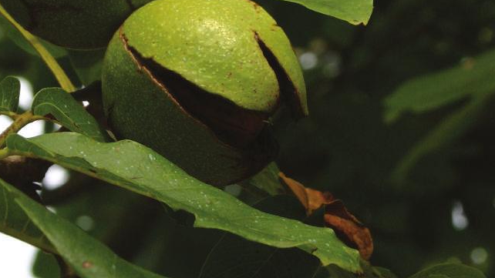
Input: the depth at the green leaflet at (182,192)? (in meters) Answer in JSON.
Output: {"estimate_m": 0.279}
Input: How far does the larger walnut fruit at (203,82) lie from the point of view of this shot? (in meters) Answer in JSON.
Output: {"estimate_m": 0.309}
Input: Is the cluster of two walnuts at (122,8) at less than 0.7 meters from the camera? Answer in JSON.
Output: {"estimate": true}
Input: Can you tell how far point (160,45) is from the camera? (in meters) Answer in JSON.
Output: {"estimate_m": 0.316}
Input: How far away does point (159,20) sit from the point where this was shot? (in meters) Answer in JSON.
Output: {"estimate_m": 0.322}
